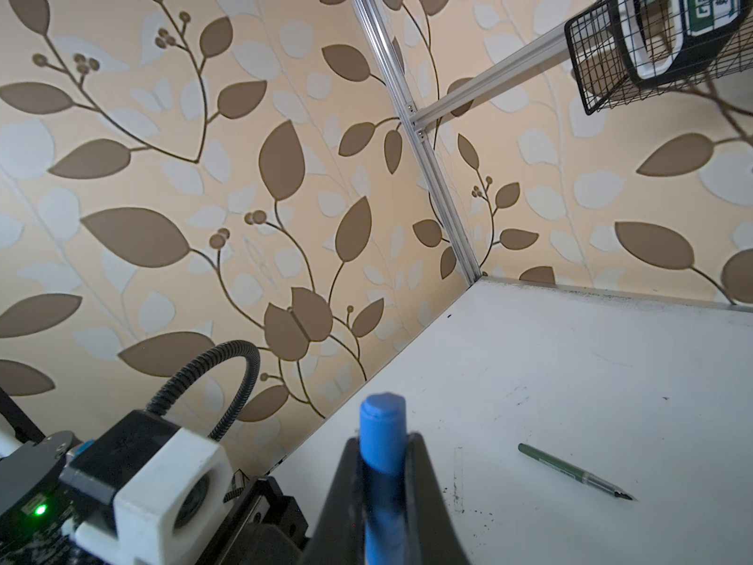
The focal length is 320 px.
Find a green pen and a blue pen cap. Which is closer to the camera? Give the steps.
Green pen: at (535, 454), depth ≈ 40.4 cm
Blue pen cap: at (385, 432), depth ≈ 8.0 cm
Compare the depths: 8.0 < 40.4
Answer: blue pen cap
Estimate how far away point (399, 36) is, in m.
0.704
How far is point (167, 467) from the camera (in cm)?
11.6
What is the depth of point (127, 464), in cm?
11.5
